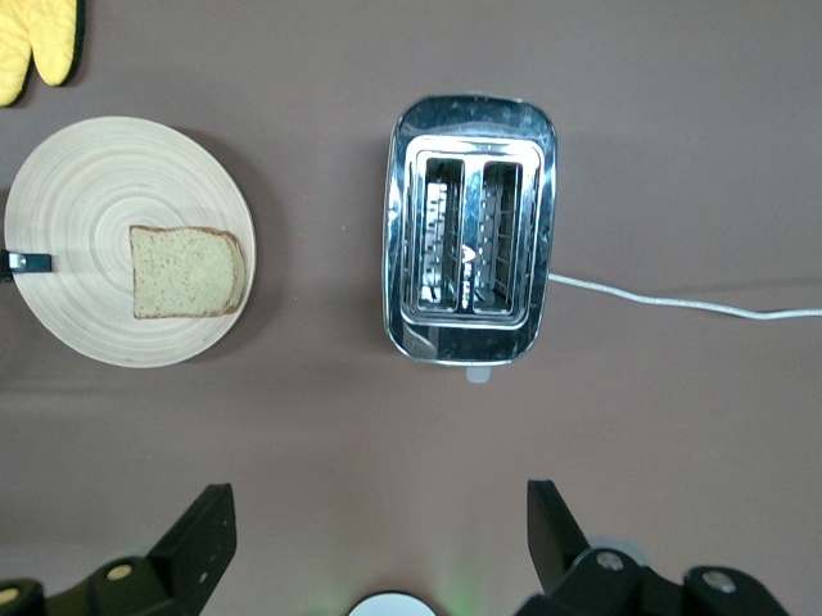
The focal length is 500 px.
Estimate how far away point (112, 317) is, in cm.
63.0
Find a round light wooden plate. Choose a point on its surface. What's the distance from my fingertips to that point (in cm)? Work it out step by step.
Where the fingertips would meet: at (381, 490), depth ≈ 16.4 cm
Round light wooden plate: at (104, 176), depth ≈ 59.9 cm
Forward = object depth − fingertip depth = 59.9 − 16.4 = 43.5 cm
Right of the fingertips ≈ -36.5 cm
Down from the fingertips ≈ -22.2 cm
Distance = √(forward² + right² + down²) = √(43.5² + (-36.5)² + (-22.2)²) = 61.0 cm
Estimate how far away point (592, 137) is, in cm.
61.0
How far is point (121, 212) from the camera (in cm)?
61.6
